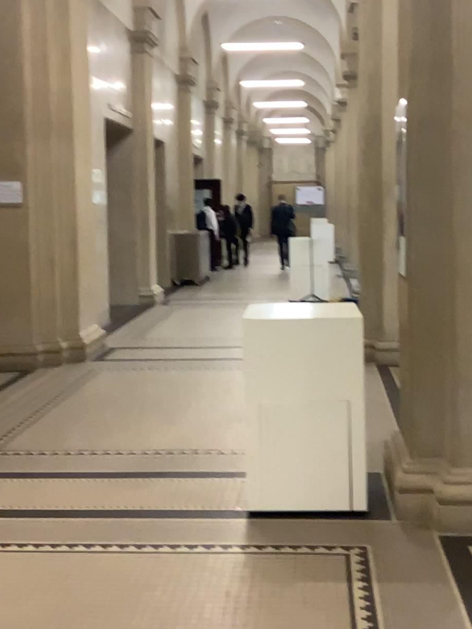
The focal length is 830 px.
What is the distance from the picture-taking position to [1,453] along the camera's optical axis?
507cm

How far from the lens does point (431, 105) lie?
12.6 feet

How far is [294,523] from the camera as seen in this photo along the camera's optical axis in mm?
4058

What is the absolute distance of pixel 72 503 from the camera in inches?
170

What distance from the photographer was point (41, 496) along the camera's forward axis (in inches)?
175

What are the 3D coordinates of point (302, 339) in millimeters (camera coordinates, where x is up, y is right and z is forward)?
(-124, 329, 4087)

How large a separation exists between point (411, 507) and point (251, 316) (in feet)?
3.99

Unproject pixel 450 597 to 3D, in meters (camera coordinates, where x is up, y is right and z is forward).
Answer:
(-1.09, 0.83, 3.28)

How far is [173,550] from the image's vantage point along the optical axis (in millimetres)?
3767

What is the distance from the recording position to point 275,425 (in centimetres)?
418

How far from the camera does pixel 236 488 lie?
4.49 m

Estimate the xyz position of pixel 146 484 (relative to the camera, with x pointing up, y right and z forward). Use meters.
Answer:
(-0.91, -0.48, 4.58)

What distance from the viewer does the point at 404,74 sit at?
4.01m
